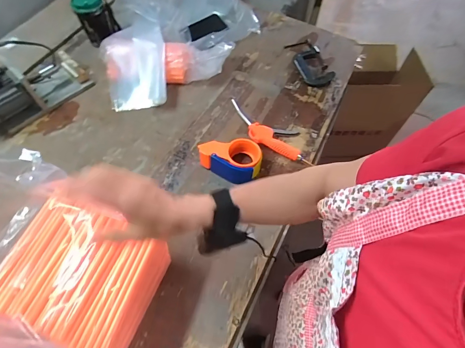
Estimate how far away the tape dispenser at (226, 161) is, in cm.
70.7
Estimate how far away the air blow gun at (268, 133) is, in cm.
77.0
